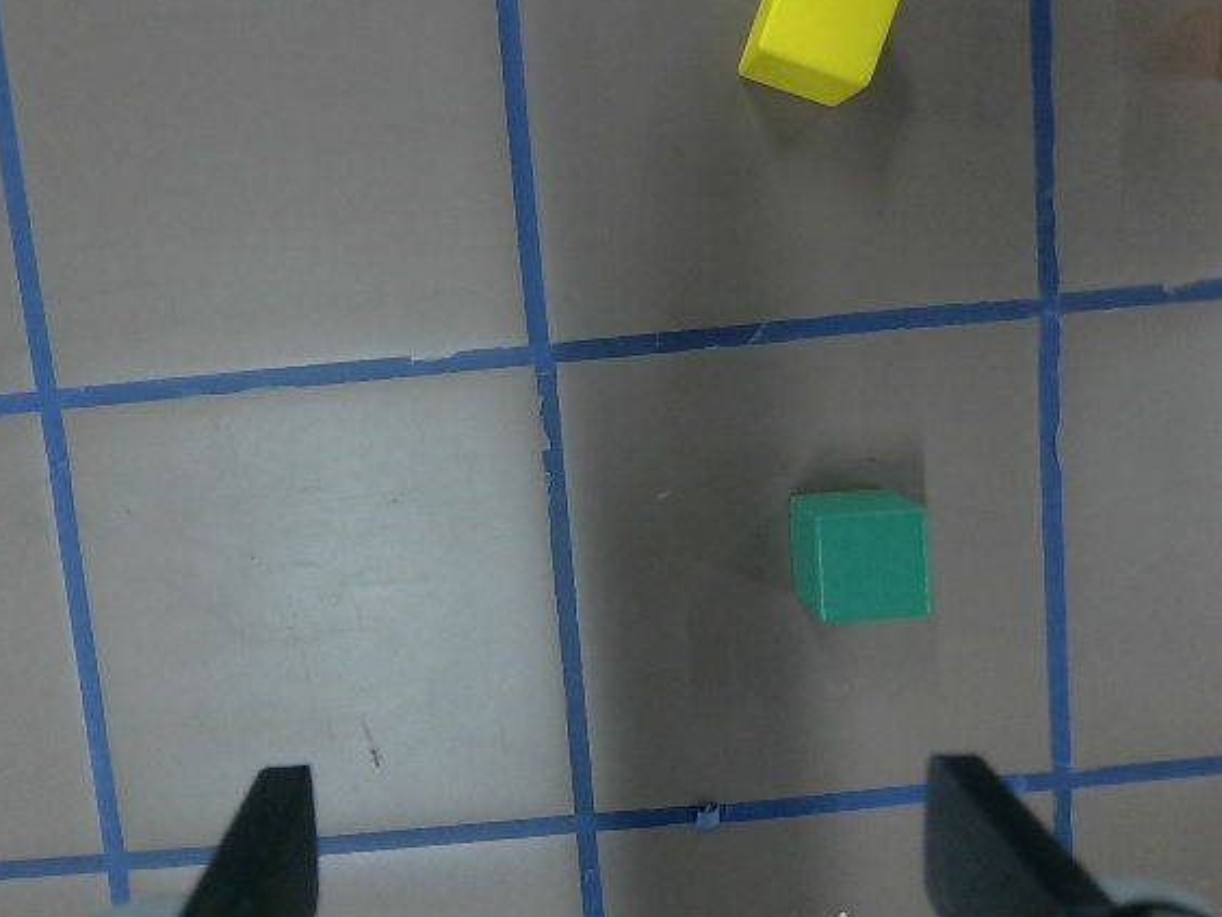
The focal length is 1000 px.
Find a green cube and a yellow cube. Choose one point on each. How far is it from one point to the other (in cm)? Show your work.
Green cube: at (859, 543), depth ≈ 43.9 cm
Yellow cube: at (815, 44), depth ≈ 41.4 cm
Gap across the image ≈ 21.0 cm
Depth gap = 43.9 - 41.4 = 2.5 cm
Total distance = sqrt(gap across the image^2 + depth gap^2) = sqrt(21.0^2 + 2.5^2) = 21.1 cm
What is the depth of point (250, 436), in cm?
48.5
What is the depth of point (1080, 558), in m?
0.49
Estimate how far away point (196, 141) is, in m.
0.47
